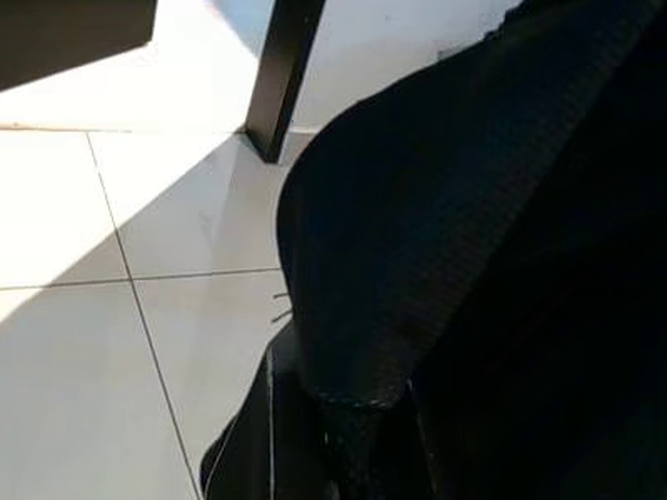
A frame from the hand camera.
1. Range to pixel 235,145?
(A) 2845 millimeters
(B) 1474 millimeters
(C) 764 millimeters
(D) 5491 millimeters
(B)
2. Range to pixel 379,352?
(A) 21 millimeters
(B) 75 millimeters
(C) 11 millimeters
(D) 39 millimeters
(B)
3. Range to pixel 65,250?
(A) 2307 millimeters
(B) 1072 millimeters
(B)
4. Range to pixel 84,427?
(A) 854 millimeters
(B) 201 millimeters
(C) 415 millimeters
(A)
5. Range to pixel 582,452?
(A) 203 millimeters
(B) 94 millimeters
(B)
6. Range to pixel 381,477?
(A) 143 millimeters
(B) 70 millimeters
(B)
